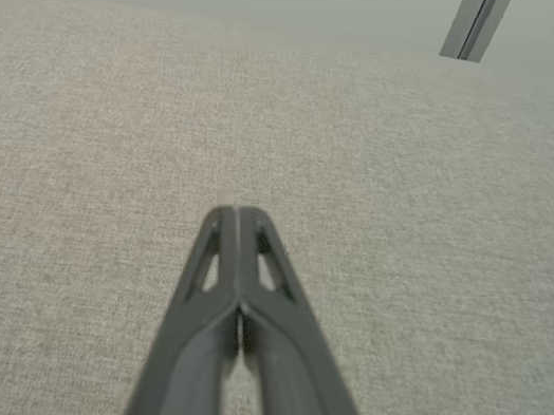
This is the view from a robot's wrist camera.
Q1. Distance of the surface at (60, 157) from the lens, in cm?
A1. around 24.2 cm

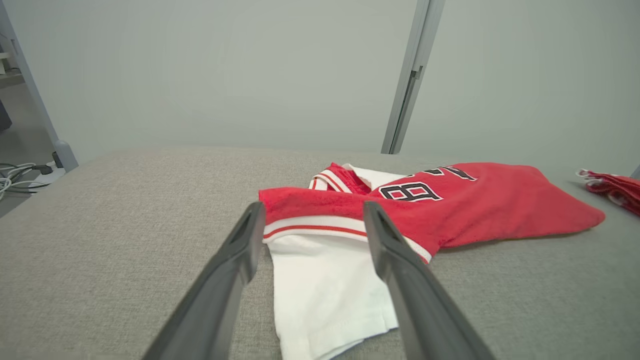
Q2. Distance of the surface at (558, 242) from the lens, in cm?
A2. around 27.7 cm

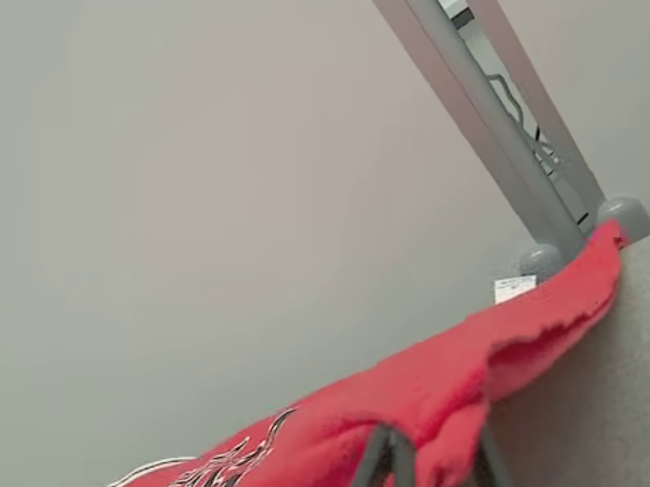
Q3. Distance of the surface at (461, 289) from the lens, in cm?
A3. around 62.7 cm

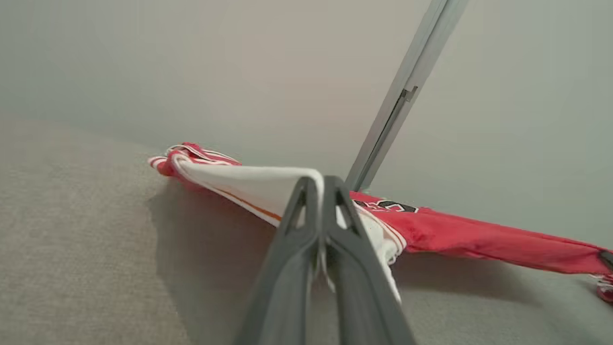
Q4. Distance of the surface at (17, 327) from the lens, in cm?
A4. around 16.8 cm

